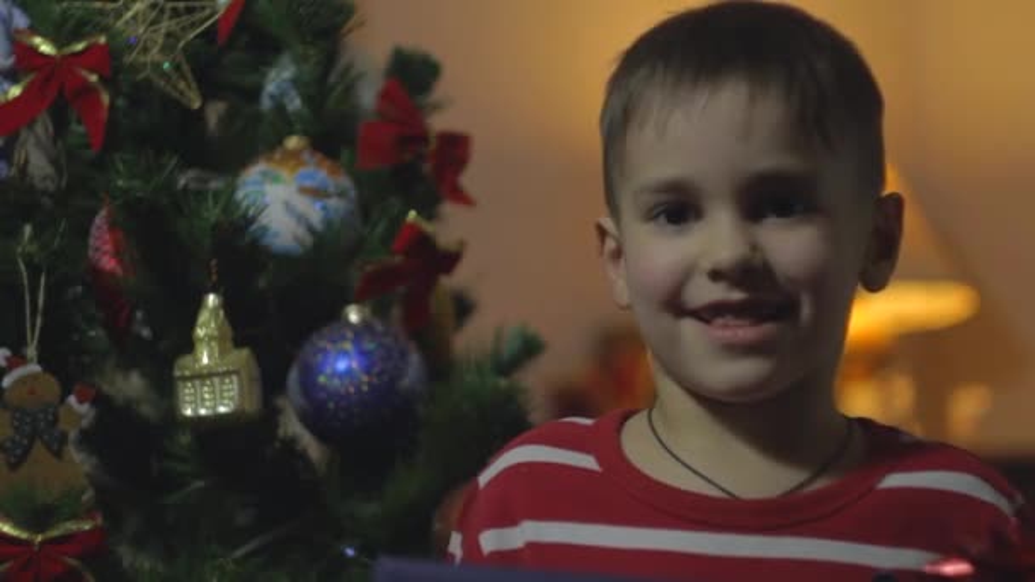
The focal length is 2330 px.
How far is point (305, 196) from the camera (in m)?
1.60
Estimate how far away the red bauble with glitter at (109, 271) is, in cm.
153.4
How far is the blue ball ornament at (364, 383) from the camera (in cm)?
158.6
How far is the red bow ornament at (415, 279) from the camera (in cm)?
162.3
